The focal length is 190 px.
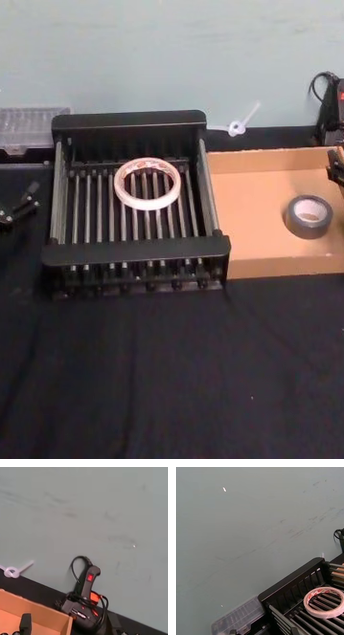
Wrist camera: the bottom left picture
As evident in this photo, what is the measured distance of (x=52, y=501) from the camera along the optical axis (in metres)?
0.32

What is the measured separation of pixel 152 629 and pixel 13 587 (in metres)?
0.30

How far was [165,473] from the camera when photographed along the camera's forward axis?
0.926 feet

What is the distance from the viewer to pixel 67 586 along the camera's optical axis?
376 mm

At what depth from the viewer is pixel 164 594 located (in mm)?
356

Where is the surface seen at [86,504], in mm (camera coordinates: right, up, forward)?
(3, 75, 310)

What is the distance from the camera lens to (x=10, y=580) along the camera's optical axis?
1.186 feet

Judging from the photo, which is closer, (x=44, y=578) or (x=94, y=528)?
(x=94, y=528)

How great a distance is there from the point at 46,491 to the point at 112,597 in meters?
0.23

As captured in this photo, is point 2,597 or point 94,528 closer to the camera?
point 2,597

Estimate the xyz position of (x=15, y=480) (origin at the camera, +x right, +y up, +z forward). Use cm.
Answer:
(-11.5, 12.0, 31.1)

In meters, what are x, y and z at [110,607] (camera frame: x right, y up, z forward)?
(0.055, -0.117, 0.385)

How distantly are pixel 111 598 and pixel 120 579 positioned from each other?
47 millimetres

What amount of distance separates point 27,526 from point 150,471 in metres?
0.21

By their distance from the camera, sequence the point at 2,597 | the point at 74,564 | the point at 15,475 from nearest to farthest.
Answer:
1. the point at 2,597
2. the point at 15,475
3. the point at 74,564

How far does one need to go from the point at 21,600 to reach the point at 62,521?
149 millimetres

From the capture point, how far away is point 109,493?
0.30 meters

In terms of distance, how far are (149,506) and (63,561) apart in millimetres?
171

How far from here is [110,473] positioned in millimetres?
290

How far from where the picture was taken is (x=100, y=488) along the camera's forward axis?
0.980 feet

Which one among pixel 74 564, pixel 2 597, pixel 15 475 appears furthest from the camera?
pixel 74 564

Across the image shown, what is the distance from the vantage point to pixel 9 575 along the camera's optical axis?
36.5 cm

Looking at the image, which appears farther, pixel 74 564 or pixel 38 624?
pixel 74 564
